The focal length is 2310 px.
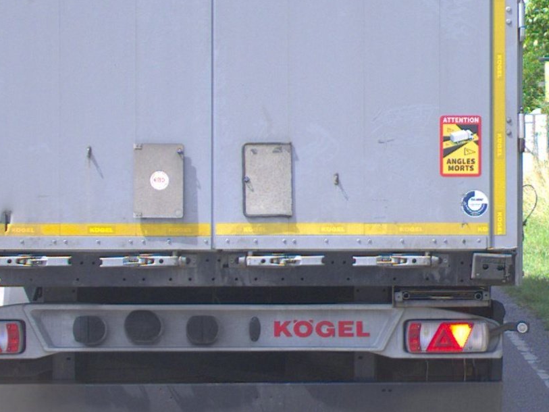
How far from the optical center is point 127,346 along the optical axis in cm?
957

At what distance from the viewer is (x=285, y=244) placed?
9374mm

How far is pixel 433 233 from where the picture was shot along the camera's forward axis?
9310mm

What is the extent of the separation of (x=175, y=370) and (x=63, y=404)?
1.91 ft

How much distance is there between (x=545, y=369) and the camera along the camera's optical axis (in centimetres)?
1633

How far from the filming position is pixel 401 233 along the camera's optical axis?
9314mm

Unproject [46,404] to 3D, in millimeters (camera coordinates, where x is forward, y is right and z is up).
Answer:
(9625, -940, -816)

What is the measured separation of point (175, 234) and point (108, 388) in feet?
4.12

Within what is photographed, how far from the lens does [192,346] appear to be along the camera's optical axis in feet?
31.4

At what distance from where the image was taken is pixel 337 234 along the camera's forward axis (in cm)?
933

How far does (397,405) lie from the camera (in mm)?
9482

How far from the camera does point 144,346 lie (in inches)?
377

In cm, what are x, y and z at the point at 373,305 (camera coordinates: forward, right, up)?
(1175, 50, -50)

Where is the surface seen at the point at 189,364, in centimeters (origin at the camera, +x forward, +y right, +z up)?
(1052, -38, -71)
